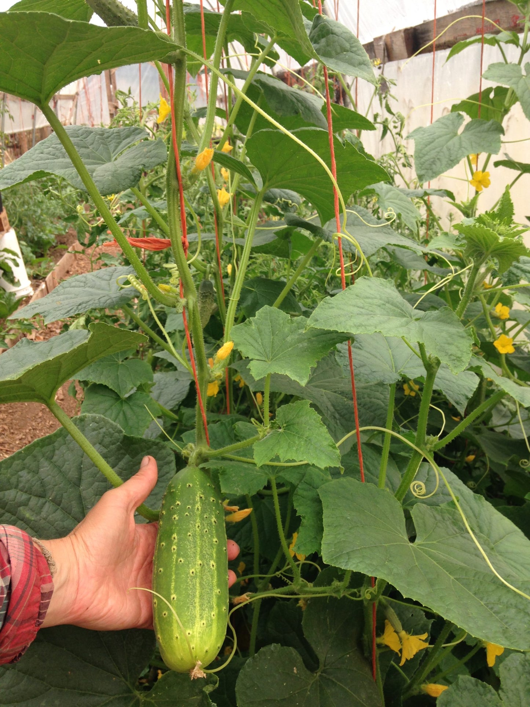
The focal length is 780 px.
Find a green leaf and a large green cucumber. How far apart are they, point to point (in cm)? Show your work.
Green leaf: at (395, 319), depth ~ 70.9 cm
Large green cucumber: at (191, 572), depth ~ 70.8 cm
Offset in the image plane ~ 29.6 cm
Depth offset = 70.9 - 70.8 = 0.1 cm
Distance = sqrt(offset in the image plane**2 + depth offset**2) = sqrt(29.6**2 + 0.1**2) = 29.6 cm
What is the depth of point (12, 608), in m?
0.661
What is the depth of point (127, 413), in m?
1.032
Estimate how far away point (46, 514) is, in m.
0.826
